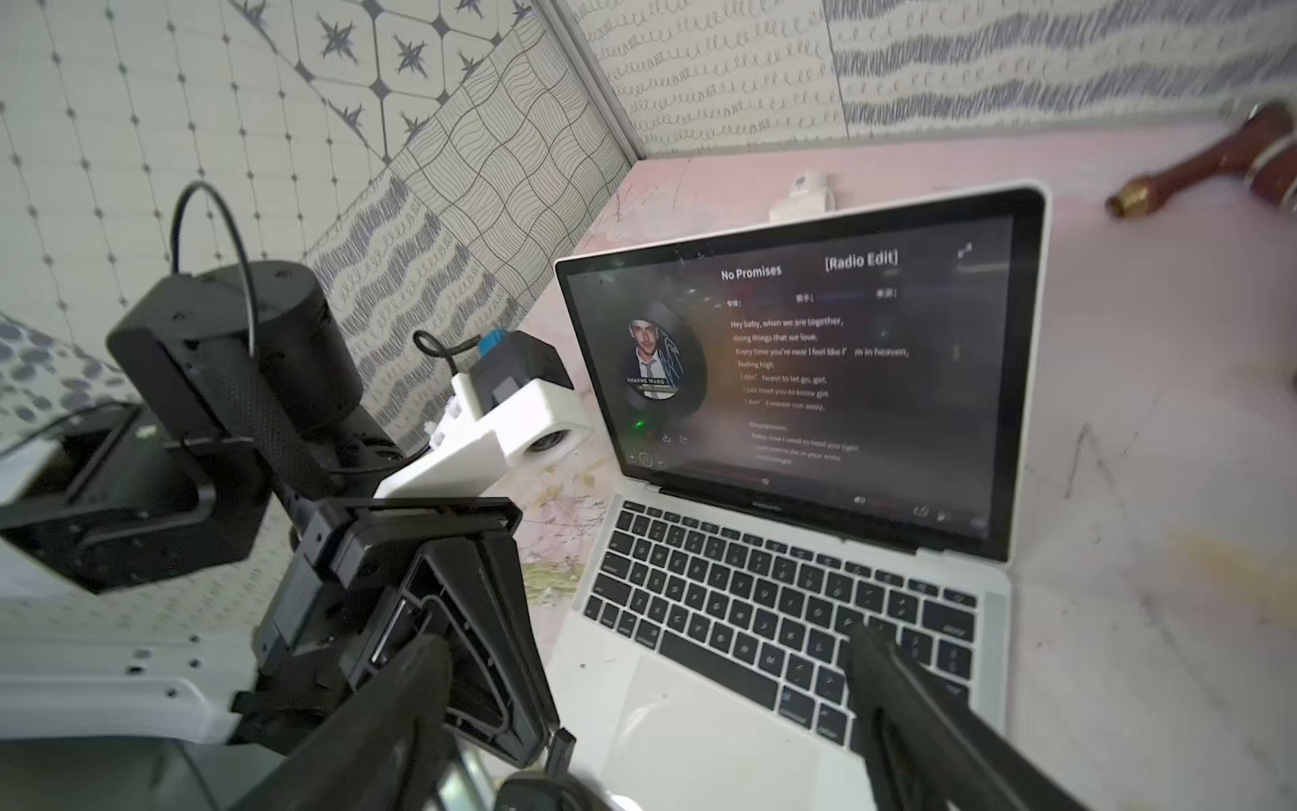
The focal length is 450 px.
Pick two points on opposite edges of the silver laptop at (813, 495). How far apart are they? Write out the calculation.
True size ~ 30.4 cm
Endpoints: (617, 492), (1014, 500)
Size in pixels = sqrt((1014 - 617)**2 + (500 - 492)**2) = 397 px
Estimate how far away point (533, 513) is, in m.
0.505
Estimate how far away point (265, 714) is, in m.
0.349
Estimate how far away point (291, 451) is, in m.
0.195
